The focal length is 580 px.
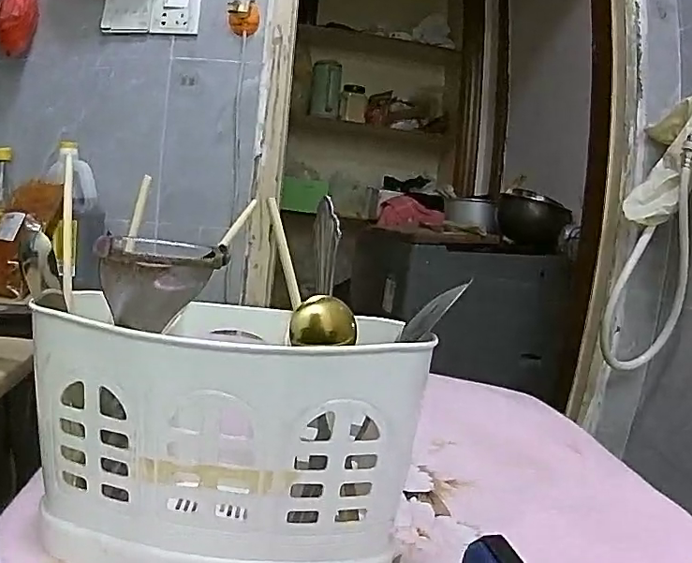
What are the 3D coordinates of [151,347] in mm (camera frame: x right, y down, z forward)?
(-76, 25, 215)

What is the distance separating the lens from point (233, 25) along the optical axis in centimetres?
92.3

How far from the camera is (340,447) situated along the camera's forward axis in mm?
233

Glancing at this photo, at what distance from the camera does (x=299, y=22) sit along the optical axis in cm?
214.2

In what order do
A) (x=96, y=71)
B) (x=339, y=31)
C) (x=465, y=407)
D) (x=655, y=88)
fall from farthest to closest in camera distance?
(x=339, y=31) → (x=655, y=88) → (x=96, y=71) → (x=465, y=407)

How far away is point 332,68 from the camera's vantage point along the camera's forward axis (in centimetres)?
220.3

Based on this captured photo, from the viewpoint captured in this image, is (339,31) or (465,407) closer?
(465,407)

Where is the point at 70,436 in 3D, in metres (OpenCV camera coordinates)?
(-0.122, 0.067, 0.228)

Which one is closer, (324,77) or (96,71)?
(96,71)

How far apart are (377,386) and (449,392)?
0.388m

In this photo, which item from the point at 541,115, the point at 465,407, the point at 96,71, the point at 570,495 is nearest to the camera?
the point at 570,495

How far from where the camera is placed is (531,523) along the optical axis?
0.348 metres

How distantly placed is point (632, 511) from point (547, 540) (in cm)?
10.5

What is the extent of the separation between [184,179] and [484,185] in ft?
5.009

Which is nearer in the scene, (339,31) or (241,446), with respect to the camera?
(241,446)

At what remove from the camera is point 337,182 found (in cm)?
229.8

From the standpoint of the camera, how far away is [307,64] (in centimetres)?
221.7

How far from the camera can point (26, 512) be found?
0.869 feet

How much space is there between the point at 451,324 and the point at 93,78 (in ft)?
3.250

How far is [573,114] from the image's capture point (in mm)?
1564

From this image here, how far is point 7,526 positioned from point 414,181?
2129 mm

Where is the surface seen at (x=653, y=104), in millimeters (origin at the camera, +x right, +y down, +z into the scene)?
(657, -389, 1049)

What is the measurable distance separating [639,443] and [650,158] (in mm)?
579
